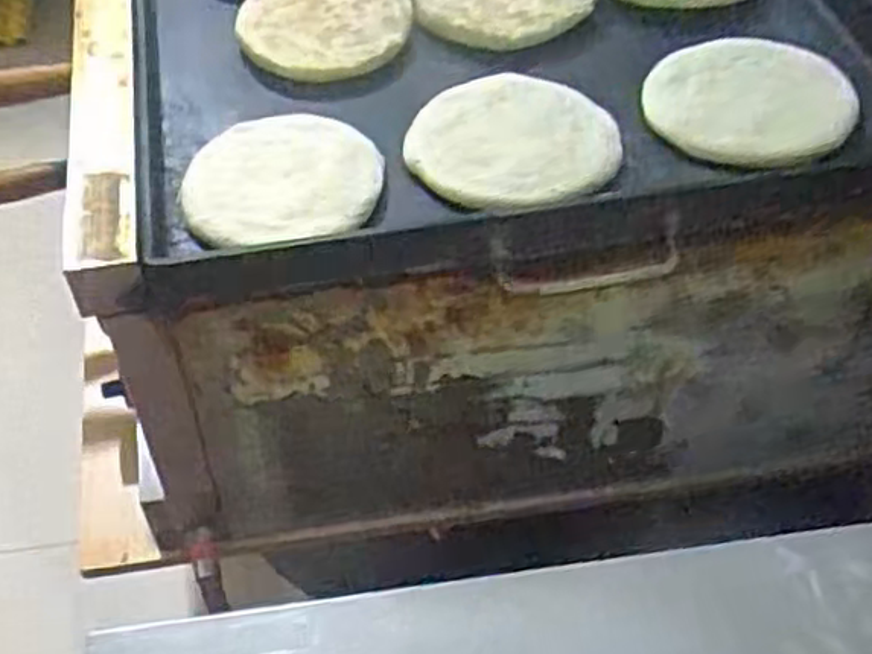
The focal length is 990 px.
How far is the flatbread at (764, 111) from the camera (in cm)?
64.7
